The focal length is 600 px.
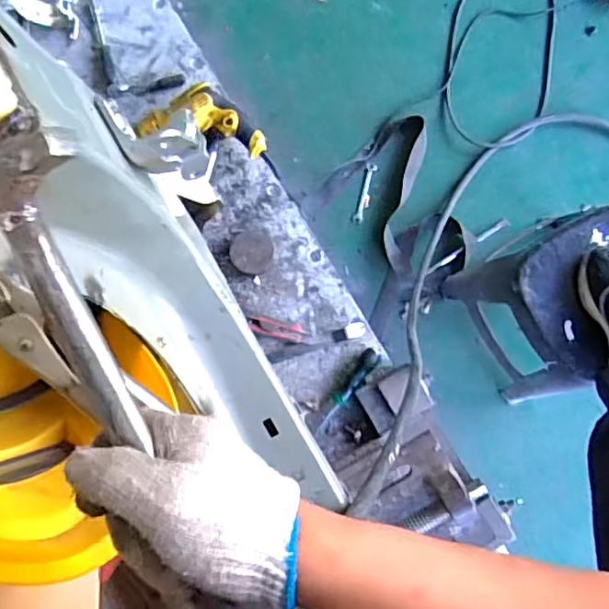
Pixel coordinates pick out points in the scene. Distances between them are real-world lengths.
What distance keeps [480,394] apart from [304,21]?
3.756ft

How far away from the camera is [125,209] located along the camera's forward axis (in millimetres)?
510

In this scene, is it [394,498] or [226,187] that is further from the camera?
[226,187]

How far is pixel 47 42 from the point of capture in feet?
3.831

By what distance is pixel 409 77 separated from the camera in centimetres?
166.2

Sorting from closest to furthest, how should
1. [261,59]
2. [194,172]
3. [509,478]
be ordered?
[194,172]
[509,478]
[261,59]

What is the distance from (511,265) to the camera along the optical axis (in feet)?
3.751

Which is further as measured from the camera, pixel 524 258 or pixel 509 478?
pixel 509 478

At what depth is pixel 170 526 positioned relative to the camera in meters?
0.294

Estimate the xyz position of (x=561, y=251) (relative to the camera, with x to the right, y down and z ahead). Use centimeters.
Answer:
(48.5, -10.0, 113.5)

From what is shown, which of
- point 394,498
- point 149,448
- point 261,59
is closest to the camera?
point 149,448

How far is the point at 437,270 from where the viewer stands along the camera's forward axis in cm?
161.0

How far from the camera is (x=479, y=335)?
155.0cm

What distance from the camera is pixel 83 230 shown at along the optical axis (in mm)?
497

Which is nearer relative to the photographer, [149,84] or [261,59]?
[149,84]

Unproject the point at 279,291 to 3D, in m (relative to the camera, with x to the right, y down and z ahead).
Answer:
(-0.047, -0.025, 1.120)

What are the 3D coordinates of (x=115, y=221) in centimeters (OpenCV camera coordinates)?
(-16.1, -7.1, 51.2)

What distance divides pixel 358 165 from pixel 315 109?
0.707 ft

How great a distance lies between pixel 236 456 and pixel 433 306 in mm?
1342

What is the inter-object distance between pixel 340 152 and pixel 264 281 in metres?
0.702

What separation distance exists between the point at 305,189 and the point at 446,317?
513mm

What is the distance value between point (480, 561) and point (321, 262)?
0.826 m

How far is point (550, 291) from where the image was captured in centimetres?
113.8
